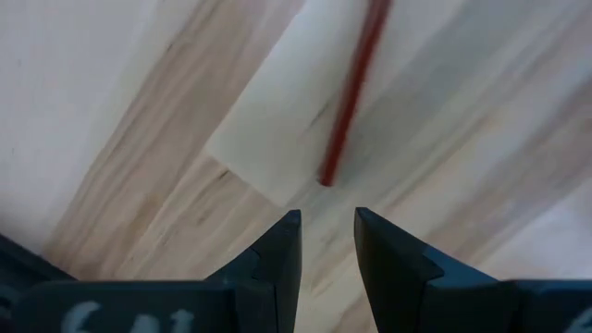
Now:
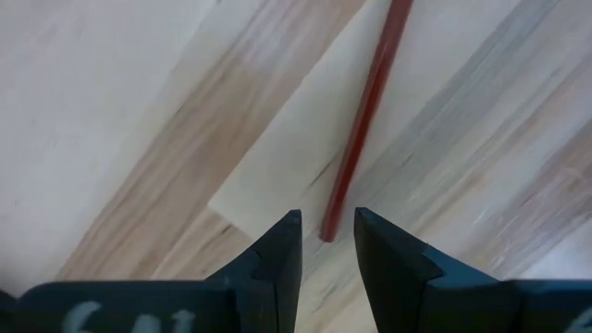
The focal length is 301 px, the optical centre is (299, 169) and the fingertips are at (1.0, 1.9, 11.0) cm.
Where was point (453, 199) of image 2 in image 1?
[462, 140]
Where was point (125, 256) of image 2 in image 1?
[124, 202]
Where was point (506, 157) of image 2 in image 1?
[517, 98]
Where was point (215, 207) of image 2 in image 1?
[210, 152]
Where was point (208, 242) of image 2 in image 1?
[206, 189]
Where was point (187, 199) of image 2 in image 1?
[182, 143]
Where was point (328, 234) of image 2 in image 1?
[328, 178]
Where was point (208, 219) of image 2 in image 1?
[204, 165]
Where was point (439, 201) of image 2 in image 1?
[448, 141]
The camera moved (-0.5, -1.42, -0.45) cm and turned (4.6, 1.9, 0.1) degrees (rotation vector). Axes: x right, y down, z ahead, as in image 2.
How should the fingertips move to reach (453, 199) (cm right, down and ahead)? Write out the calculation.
Same point in image 1: (462, 140)
Lens distortion: small
Without the rotation = (462, 140) rotated by (-4.6, -1.9, -0.1) degrees = (449, 164)
Disparity in y = 164 - 199 = -35 px
Pixels from centre = 164 - 169 = -5 px
Depth = (focal length * move down - pixels from centre * move ahead) / disparity = (301 * (-1.42) - (-5) * (-0.45)) / (-35) = (-427.42 - 2.25) / (-35) = -429.67 / (-35) = 12.3 cm
Right of the camera = (x - centre x) * depth / focal length = (453 - 299) * 12.3 / 301 = 6.3 cm
Down from the camera = (y - centre y) * depth / focal length = (199 - 169) * 12.3 / 301 = 1.2 cm
From the fingertips = (right, down, depth) - fingertips = (6.3, 1.2, 12.3) - (1.0, 1.9, 11.0) = (5.3, -0.7, 1.3) cm
Would closing now pinch that exact spot? no
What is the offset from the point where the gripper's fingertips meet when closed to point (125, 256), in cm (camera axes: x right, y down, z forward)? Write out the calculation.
Same point in image 1: (124, 202)
Lens distortion: small
Without the rotation = (124, 202) rotated by (-4.6, -1.9, -0.1) degrees = (108, 228)
Disparity in y = 228 - 256 = -28 px
Pixels from centre = 228 - 169 = 59 px
Depth = (focal length * move down - pixels from centre * move ahead) / disparity = (301 * (-1.42) - 59 * (-0.45)) / (-28) = (-427.42 - (-26.55)) / (-28) = -400.87 / (-28) = 14.3 cm
Right of the camera = (x - centre x) * depth / focal length = (125 - 299) * 14.3 / 301 = -8.3 cm
Down from the camera = (y - centre y) * depth / focal length = (256 - 169) * 14.3 / 301 = 4.1 cm
From the fingertips = (right, down, depth) - fingertips = (-8.3, 4.1, 14.3) - (1.0, 1.9, 11.0) = (-9.3, 2.2, 3.3) cm
Would closing now pinch that exact spot? no
